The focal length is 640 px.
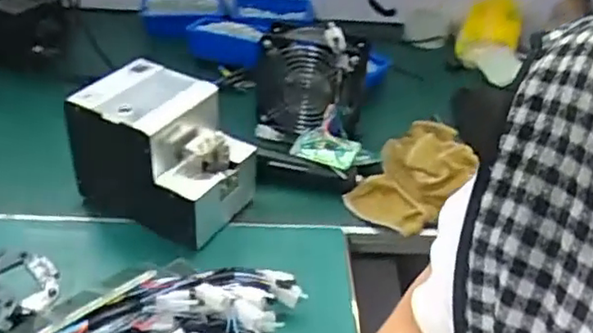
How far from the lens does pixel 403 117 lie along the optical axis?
1.037 metres

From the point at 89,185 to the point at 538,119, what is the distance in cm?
60.6

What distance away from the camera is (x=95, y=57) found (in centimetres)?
92.7

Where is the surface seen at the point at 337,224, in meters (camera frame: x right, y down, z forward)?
(0.050, 0.072, 0.794)

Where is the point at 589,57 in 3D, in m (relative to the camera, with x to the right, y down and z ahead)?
(0.121, -0.045, 0.263)

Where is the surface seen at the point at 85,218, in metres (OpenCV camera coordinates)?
(-0.257, 0.063, 0.776)

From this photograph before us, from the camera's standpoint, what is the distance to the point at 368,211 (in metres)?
0.797

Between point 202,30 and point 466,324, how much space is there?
2.776ft

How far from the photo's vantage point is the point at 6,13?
40.45 inches

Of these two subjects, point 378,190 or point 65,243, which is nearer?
point 65,243

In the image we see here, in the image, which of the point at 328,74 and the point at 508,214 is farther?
the point at 328,74

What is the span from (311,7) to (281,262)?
0.634 metres

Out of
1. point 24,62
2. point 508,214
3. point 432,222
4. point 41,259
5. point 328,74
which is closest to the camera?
point 508,214

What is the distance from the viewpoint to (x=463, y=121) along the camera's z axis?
100.9cm

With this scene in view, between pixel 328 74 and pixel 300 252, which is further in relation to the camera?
pixel 328 74

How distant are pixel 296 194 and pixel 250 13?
477 mm

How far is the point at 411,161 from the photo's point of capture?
2.787ft

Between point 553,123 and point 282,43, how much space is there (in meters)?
0.620

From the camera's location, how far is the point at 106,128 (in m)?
0.695

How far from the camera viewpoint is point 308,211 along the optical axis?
0.800 m

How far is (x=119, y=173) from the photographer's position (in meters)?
0.720

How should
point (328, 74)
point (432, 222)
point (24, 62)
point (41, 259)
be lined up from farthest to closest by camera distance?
point (24, 62)
point (328, 74)
point (432, 222)
point (41, 259)

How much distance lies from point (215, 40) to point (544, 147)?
838 millimetres
